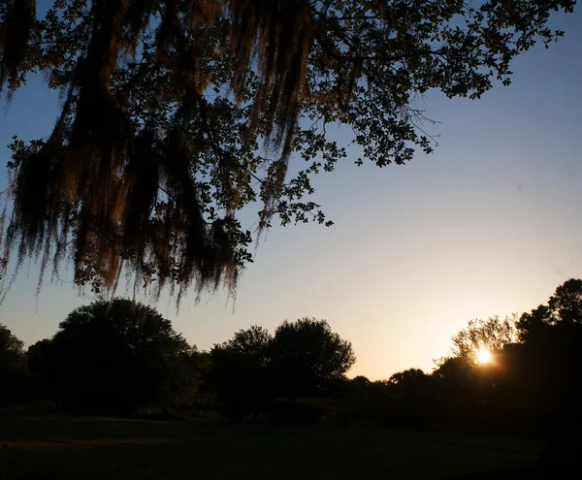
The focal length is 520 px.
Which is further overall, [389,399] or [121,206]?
[121,206]

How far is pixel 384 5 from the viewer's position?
24.1 ft

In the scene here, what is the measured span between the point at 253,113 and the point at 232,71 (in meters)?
1.79

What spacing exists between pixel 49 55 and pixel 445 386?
840cm

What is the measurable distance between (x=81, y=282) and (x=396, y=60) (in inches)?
233

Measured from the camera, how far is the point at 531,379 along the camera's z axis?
740 cm

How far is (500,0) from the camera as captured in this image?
7891 mm

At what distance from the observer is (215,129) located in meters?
9.08

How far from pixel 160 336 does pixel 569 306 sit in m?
33.6

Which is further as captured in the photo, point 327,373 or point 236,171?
point 327,373

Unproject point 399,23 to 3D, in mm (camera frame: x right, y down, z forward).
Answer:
(1660, -3321, 7941)

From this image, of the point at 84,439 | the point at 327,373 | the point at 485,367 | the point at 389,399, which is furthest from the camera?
the point at 327,373

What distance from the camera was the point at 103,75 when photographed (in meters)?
6.32

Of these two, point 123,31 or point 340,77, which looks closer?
point 123,31

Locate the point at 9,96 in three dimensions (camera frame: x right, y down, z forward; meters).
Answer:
(-3.57, -1.82, 6.55)

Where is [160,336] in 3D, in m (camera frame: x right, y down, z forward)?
(-11.35, 8.44, 45.00)

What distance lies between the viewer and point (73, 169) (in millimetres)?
6223

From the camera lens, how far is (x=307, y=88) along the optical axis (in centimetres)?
760

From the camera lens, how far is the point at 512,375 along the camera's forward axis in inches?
344

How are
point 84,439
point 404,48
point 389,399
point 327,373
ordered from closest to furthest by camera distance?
1. point 389,399
2. point 404,48
3. point 84,439
4. point 327,373

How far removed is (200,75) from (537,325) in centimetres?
3679

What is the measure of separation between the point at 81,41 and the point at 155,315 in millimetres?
38230

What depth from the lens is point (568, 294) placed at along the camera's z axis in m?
40.7
